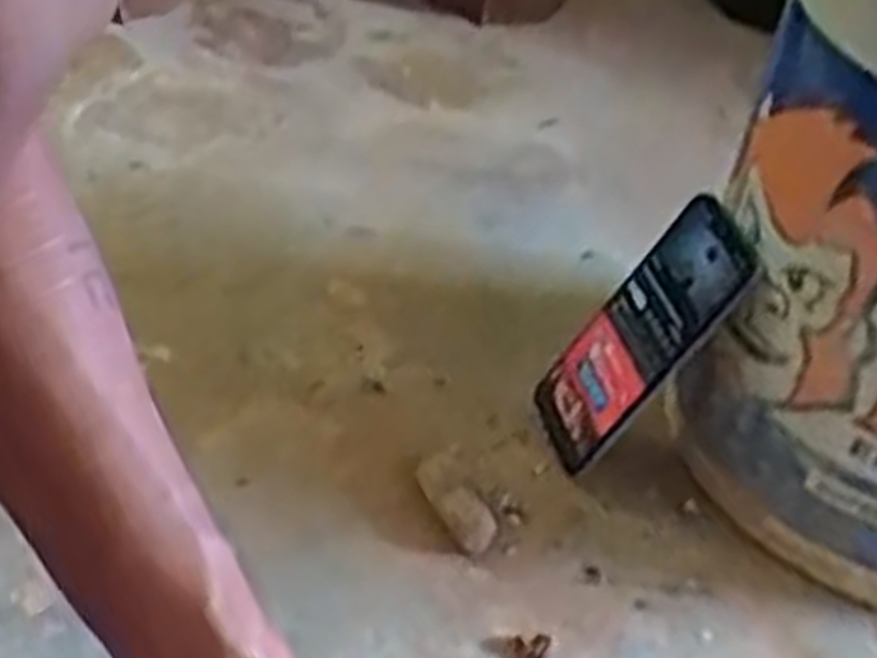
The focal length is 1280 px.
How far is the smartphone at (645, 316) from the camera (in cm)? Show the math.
Edges: (737, 224), (549, 443)
Actual size parallel to the image plane ≈ 16.2 cm
Size in pixels = √((737 − 549)² + (443 − 224)²) = 289 px
Distance = focal length × actual size ÷ size in pixels = 1280 × 16.2 ÷ 289 = 71.8 cm
